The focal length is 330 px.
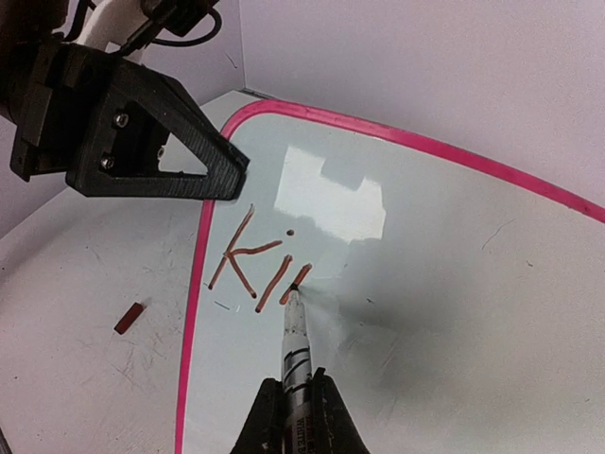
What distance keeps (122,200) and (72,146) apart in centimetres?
38.2

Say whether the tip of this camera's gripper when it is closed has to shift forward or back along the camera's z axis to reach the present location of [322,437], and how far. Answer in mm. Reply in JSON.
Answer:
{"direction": "back", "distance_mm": 32}

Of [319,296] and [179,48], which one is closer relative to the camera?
[319,296]

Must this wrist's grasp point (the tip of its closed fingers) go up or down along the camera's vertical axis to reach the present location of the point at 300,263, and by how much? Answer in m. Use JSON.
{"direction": "up", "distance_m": 0.036}

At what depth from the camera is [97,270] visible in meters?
0.377

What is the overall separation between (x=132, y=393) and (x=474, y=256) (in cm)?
32.5

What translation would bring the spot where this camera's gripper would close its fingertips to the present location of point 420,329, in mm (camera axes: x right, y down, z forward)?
(52, -7, 34)

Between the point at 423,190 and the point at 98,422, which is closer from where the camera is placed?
the point at 423,190

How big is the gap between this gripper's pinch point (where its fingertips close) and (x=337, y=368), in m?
0.055

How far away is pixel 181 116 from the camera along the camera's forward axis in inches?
5.11

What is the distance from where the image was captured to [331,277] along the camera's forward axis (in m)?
0.137

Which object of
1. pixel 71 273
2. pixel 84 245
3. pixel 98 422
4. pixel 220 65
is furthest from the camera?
pixel 220 65

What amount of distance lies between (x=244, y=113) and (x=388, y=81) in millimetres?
479

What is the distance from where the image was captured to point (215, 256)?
0.153 meters

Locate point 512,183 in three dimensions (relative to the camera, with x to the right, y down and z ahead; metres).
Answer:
(0.085, -0.017, 0.107)

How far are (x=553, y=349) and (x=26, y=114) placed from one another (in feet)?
0.846

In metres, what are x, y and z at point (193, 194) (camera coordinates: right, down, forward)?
(-0.046, -0.015, 0.141)

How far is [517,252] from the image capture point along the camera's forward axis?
110 millimetres

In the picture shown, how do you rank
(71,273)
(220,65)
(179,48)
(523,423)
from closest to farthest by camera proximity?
(523,423), (71,273), (179,48), (220,65)

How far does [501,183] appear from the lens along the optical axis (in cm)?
10.8

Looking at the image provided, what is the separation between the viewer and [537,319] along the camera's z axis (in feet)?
0.361

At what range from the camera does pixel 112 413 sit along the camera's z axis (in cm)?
25.8

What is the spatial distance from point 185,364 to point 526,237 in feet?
0.612

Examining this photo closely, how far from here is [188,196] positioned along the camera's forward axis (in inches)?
5.56

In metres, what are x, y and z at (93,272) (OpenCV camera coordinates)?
(-0.269, 0.060, 0.375)

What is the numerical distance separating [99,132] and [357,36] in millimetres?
521

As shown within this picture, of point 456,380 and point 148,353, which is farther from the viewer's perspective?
point 148,353
